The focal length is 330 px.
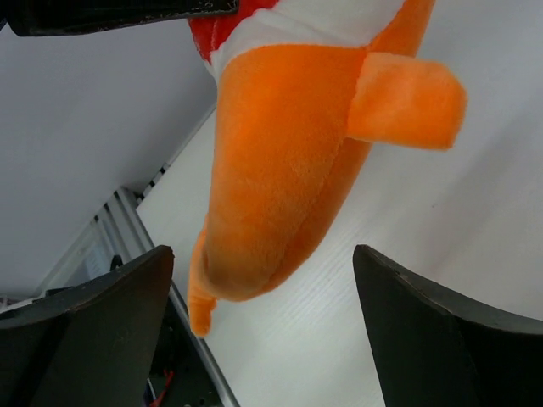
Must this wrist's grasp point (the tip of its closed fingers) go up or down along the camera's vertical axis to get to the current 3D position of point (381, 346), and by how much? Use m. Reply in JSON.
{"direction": "down", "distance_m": 0.029}

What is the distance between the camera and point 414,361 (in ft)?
0.292

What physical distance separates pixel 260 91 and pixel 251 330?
11.59 inches

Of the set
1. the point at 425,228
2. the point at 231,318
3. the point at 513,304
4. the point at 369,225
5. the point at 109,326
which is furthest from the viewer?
the point at 231,318

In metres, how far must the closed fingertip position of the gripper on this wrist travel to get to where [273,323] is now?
0.217

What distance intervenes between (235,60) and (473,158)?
0.254 metres

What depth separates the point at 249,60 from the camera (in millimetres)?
119

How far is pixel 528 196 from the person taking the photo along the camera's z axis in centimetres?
25.9

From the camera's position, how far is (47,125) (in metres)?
0.471

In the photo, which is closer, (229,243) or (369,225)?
(229,243)

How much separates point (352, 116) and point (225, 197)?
0.052 m

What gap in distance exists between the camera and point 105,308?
8.7cm

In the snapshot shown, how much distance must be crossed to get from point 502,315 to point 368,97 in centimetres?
6.9

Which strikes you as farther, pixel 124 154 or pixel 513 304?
pixel 124 154

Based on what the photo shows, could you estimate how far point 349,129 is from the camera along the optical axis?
108 millimetres

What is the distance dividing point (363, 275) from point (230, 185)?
6.5cm

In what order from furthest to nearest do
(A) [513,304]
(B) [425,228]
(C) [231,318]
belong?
1. (C) [231,318]
2. (B) [425,228]
3. (A) [513,304]

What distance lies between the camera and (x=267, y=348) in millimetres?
335

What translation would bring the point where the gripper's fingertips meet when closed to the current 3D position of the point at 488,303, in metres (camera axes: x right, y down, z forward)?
(0.169, 0.054, 0.102)

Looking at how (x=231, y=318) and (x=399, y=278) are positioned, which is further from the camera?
(x=231, y=318)

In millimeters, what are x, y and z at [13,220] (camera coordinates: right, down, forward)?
(-409, 22, 520)

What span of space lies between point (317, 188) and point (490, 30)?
331 millimetres

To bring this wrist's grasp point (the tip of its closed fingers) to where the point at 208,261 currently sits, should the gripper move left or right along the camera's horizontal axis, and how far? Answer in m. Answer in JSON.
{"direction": "left", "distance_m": 0.022}

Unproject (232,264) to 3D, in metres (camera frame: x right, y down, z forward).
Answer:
(-0.015, 0.023, 0.128)

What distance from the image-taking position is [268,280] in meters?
0.129

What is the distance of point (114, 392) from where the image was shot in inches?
3.63

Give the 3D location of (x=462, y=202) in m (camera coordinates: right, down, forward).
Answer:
(0.165, -0.004, 0.284)
